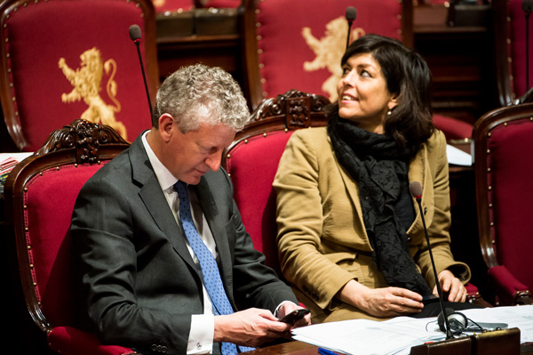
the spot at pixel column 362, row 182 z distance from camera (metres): 2.86
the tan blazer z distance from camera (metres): 2.83
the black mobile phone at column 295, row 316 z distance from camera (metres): 2.38
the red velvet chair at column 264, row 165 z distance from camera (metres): 2.90
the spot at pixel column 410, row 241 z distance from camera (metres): 2.89
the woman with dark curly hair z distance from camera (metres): 2.85
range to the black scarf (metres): 2.83
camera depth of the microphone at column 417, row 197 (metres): 2.37
